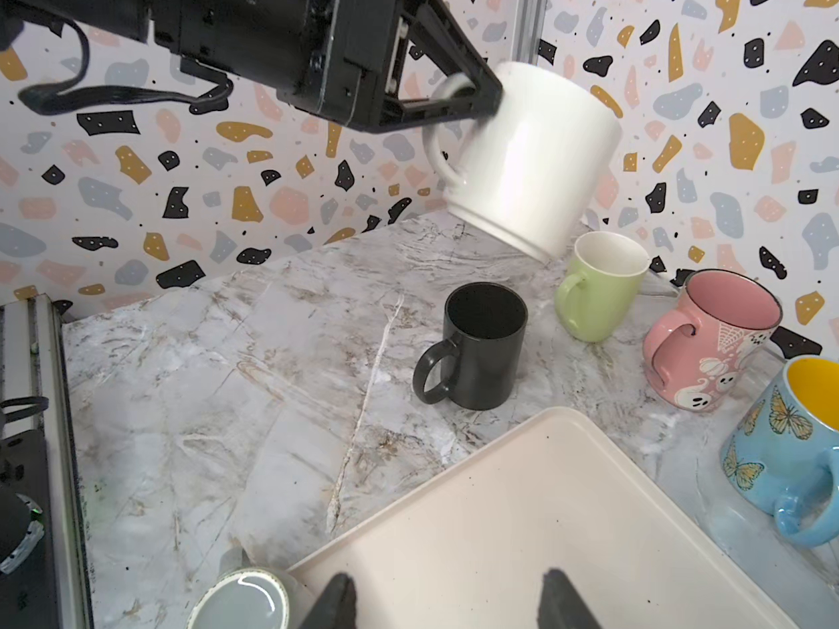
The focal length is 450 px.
Which is closer to the end-of-arm tool, the black mug at column 487, row 314 or the tray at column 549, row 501?
The tray
Tell me whether the butterfly mug at column 786, row 431 sits left of the fingers.
No
What forward advance puts the fingertips level with the butterfly mug at column 786, row 431, in cm? No need to be exact.
22 cm
